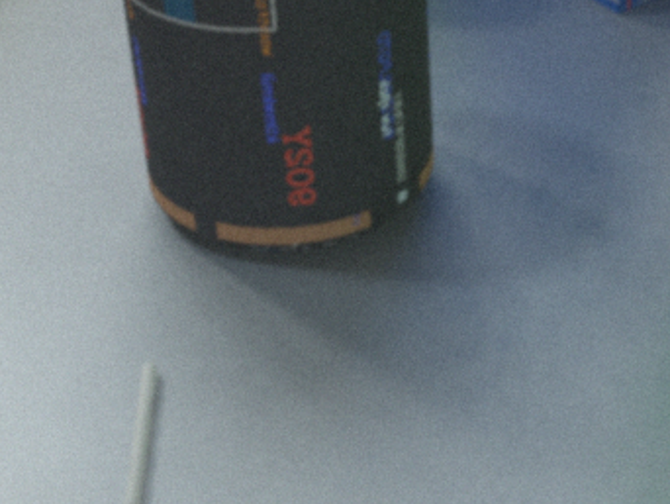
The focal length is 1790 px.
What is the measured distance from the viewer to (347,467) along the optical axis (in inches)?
17.28

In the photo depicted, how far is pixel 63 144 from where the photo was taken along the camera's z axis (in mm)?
569

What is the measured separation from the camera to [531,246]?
1.667 feet

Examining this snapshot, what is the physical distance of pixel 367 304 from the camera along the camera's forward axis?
49.1 cm

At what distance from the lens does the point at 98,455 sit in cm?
44.9

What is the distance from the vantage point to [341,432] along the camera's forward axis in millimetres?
450

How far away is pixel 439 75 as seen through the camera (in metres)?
0.589

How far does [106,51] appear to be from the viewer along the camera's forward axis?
61.7cm
